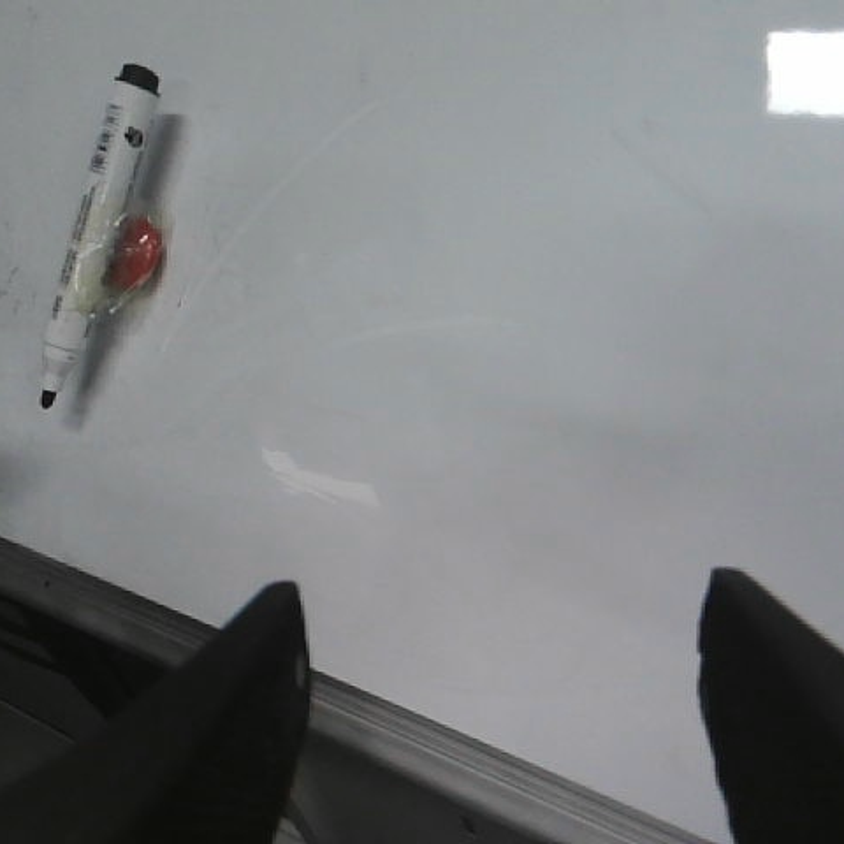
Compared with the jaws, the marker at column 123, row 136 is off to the left.
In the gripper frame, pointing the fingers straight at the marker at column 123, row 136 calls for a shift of 13 centimeters left and 5 centimeters up.
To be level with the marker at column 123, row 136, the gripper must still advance 23 centimeters.
